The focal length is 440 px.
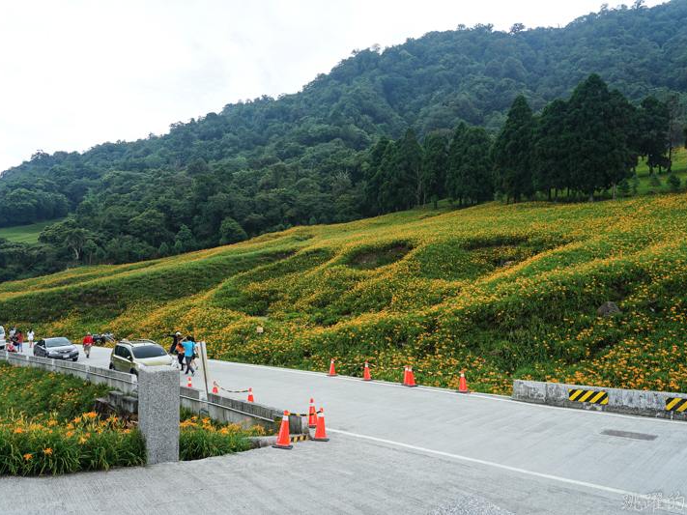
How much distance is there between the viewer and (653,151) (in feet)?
158

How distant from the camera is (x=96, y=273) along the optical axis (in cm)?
5128

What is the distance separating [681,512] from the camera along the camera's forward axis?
5119 mm

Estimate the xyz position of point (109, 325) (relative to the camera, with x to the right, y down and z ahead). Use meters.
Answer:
(-17.49, 5.06, 32.69)

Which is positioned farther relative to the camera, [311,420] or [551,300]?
[551,300]

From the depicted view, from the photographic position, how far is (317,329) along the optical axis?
21.1 metres

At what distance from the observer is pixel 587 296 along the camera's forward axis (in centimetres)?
1642

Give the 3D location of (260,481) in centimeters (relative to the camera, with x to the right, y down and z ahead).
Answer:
(-110, 296, 575)

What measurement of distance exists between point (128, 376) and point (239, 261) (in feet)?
92.9

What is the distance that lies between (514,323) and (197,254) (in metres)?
46.7

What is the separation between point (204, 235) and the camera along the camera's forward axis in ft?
255

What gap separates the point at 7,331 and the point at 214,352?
2425 cm

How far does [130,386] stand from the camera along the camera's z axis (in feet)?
45.5

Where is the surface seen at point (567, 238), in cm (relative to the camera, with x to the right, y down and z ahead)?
(1305, -112, 2532)

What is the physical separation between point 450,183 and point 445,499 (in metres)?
49.7

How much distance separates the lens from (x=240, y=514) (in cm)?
469

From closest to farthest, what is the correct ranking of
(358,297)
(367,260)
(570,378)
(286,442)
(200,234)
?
(286,442) < (570,378) < (358,297) < (367,260) < (200,234)

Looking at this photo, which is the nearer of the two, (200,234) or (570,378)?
(570,378)

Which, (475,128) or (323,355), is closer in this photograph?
(323,355)

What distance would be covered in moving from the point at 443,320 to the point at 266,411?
10199 mm

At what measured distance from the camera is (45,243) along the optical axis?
7578 cm

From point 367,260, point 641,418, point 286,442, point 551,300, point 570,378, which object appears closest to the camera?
point 286,442

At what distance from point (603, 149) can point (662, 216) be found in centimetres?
1218
